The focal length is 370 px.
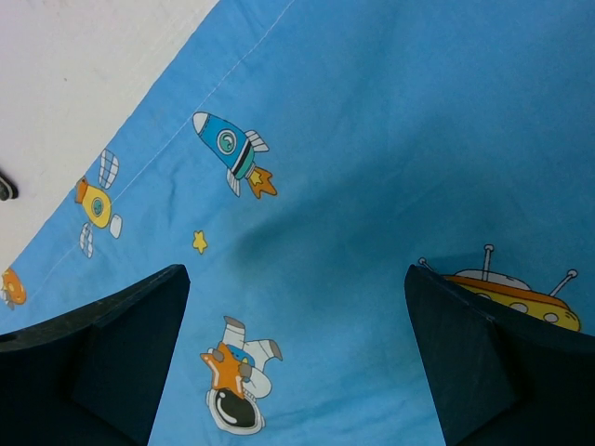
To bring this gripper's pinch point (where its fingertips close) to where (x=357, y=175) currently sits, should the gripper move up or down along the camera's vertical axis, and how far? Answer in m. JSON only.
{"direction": "up", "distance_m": 0.039}

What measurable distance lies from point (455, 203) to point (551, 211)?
3.0cm

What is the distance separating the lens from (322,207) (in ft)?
0.51

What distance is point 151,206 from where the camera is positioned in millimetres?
199

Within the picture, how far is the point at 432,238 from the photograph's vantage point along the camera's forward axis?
0.456 ft

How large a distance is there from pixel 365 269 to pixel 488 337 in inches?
2.85

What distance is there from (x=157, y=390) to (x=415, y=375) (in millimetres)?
104

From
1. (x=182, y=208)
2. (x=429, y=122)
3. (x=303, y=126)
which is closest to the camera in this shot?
(x=429, y=122)

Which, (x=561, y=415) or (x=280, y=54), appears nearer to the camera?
(x=561, y=415)

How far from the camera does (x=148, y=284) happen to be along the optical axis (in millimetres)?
117

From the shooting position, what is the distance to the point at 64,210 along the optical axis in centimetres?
23.5

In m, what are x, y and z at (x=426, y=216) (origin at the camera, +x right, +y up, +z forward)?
(0.050, 0.002, 0.138)

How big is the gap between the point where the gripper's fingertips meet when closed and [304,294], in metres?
0.02

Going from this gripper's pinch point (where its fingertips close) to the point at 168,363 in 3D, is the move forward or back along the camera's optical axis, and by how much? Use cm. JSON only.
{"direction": "back", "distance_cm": 2.0}

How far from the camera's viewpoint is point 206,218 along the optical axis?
0.18 meters

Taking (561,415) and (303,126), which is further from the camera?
(303,126)

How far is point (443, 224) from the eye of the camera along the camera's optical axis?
0.14 meters

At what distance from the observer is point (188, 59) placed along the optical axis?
0.17 meters

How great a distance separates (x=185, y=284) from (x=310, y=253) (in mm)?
55

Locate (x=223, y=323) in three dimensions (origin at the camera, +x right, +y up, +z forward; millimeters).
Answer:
(-38, -55, 196)

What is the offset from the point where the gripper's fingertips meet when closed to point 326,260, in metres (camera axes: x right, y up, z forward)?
(0.014, 0.004, 0.011)

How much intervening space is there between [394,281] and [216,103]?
0.11 metres

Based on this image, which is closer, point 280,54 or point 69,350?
point 69,350

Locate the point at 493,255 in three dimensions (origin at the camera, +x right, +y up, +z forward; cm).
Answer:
(7.2, -1.2, 13.1)

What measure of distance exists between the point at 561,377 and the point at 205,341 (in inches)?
7.04

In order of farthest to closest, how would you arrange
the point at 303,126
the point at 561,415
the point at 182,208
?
the point at 182,208 > the point at 303,126 > the point at 561,415

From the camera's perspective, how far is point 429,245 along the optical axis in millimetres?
140
